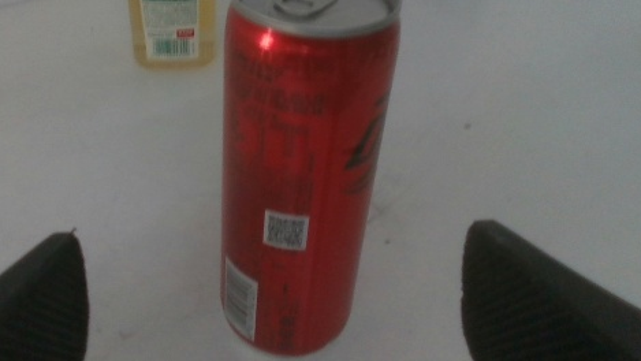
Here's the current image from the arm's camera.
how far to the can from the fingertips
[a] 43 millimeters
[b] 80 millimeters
[b] 80 millimeters
